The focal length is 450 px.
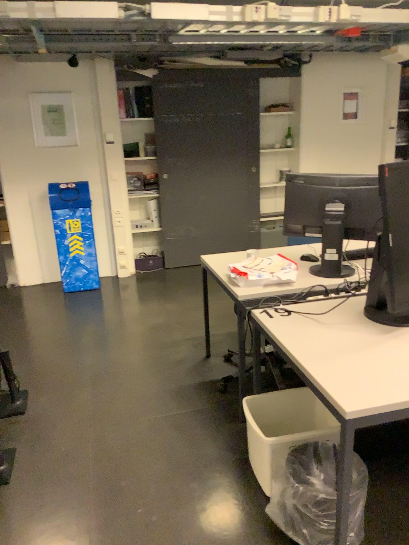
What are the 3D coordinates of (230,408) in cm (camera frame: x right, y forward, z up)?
(15, 255, -80)

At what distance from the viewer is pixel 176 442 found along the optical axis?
2.28 meters

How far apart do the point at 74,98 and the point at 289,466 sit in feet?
13.0

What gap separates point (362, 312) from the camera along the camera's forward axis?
6.30 feet

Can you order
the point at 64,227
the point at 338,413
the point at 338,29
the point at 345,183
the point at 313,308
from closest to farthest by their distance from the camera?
1. the point at 338,413
2. the point at 313,308
3. the point at 345,183
4. the point at 338,29
5. the point at 64,227

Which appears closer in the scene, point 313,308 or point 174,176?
point 313,308

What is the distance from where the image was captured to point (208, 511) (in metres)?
1.85

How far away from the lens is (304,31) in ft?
10.2

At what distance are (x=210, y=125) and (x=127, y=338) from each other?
261 cm

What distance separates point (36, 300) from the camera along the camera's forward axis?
4348 mm

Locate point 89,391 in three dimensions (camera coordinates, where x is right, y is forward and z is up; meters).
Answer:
(-0.70, 2.77, -0.77)

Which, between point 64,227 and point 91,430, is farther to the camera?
point 64,227

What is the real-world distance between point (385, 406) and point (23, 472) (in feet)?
5.61

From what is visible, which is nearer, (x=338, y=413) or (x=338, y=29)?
(x=338, y=413)

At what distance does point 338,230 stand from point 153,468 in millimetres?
1500

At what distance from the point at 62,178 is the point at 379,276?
372cm

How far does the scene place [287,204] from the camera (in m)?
2.54

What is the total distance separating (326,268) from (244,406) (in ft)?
2.92

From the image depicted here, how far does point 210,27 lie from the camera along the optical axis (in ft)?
9.60

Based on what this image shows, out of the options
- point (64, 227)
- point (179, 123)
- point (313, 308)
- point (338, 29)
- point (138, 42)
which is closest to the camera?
point (313, 308)

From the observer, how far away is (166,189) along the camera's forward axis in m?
4.93

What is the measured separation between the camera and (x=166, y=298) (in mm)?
4312

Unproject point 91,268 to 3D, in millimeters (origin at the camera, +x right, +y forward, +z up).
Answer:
(-1111, 4480, -17)
